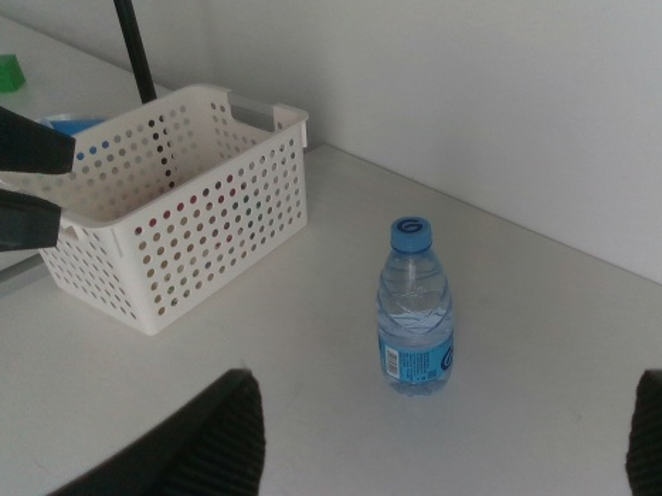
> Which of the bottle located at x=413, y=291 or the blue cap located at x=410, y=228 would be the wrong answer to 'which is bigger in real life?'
the blue cap
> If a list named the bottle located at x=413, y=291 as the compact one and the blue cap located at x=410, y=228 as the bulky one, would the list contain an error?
yes
